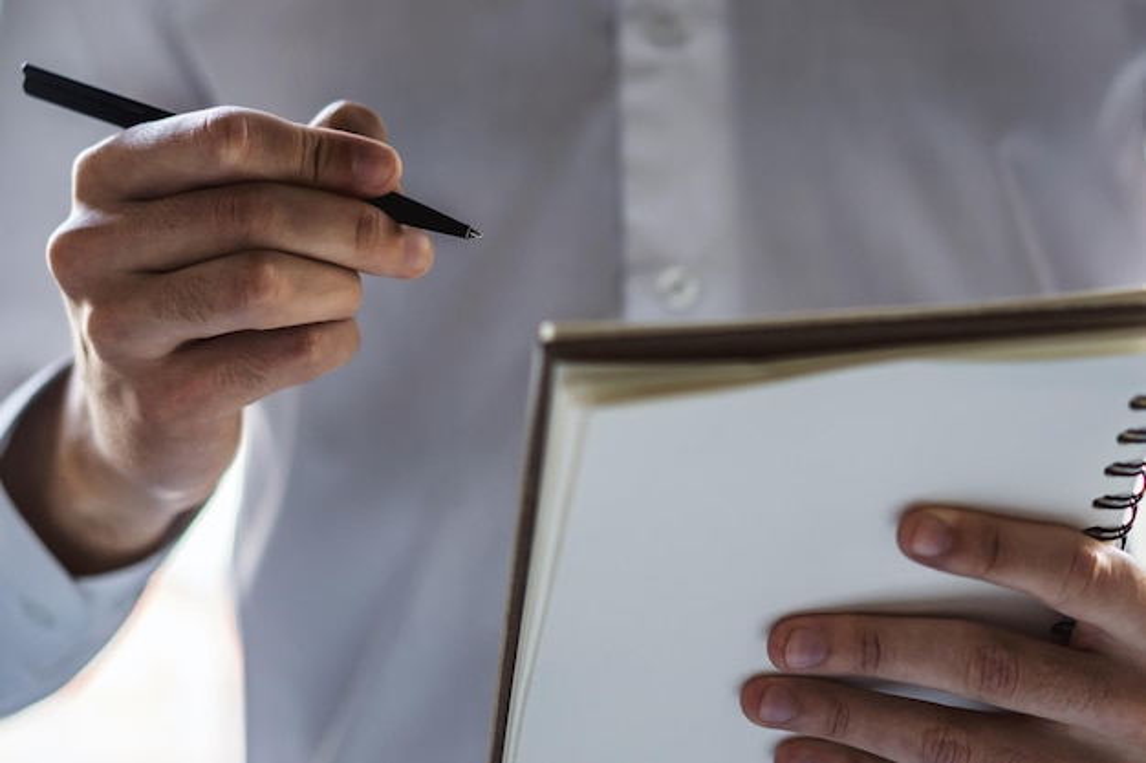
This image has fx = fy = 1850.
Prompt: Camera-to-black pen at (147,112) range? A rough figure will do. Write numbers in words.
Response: Fifty centimetres

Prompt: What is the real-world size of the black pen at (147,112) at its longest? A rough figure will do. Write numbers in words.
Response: Thirteen centimetres

